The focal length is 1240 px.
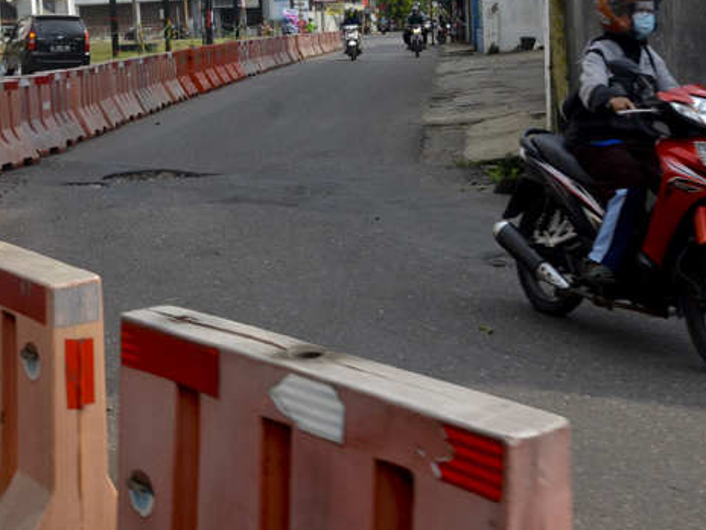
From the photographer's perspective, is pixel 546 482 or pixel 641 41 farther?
pixel 641 41

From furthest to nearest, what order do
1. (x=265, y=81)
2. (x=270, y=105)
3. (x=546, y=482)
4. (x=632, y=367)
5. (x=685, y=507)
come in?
(x=265, y=81) → (x=270, y=105) → (x=632, y=367) → (x=685, y=507) → (x=546, y=482)

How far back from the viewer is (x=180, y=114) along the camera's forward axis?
66.0ft

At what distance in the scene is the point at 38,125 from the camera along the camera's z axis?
1449 centimetres

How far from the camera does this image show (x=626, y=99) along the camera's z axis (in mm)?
5726

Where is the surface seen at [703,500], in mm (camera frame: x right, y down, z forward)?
(1134, 759, 4137)

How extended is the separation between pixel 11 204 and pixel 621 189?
638 centimetres

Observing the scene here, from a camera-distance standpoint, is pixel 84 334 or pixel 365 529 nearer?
pixel 365 529

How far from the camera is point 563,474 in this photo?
208 centimetres

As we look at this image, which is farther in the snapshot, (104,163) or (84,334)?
(104,163)

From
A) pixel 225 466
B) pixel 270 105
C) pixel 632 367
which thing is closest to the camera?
pixel 225 466

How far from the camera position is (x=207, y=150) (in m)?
14.7

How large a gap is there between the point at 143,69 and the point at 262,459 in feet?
63.4

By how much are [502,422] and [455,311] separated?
478 cm

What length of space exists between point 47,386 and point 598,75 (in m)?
3.70

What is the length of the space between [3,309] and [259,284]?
4.17 metres

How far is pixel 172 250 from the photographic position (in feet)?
27.7

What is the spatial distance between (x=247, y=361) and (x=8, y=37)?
33333 millimetres

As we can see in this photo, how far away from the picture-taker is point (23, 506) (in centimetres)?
321

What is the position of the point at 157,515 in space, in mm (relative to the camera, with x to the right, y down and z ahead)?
(-440, 562, 2809)

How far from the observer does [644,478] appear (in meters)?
4.34

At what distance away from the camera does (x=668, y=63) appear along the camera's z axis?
8.20 metres

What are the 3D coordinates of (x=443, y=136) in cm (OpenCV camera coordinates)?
(113, -161, 1554)
